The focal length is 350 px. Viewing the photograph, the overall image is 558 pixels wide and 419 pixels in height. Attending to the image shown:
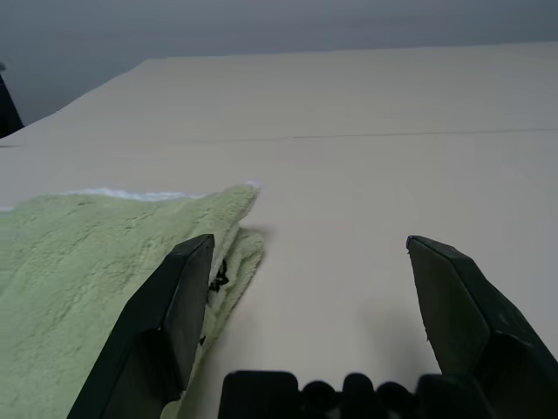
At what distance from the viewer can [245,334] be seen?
0.567 ft

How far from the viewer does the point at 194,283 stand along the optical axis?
0.096m

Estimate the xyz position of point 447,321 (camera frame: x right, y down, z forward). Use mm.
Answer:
(46, 30, 93)

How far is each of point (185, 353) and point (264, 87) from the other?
57.7cm

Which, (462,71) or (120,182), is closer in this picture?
(120,182)

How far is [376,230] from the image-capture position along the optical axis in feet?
0.788

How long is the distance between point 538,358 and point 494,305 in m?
0.014

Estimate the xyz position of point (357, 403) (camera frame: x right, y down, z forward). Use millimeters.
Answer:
(14, 34, 60)

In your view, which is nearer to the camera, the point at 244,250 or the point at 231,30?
the point at 244,250

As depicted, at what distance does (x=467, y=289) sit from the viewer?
0.281 feet

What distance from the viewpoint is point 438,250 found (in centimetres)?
10.3

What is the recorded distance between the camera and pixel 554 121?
40.5 cm

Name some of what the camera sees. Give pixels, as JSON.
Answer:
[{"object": "towel", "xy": [78, 270]}]

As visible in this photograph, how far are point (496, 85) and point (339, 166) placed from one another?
0.394m

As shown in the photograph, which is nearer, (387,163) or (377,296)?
(377,296)

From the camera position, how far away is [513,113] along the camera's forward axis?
1.426 feet

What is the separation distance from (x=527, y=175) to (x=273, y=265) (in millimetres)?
245

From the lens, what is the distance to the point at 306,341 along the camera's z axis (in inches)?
6.54
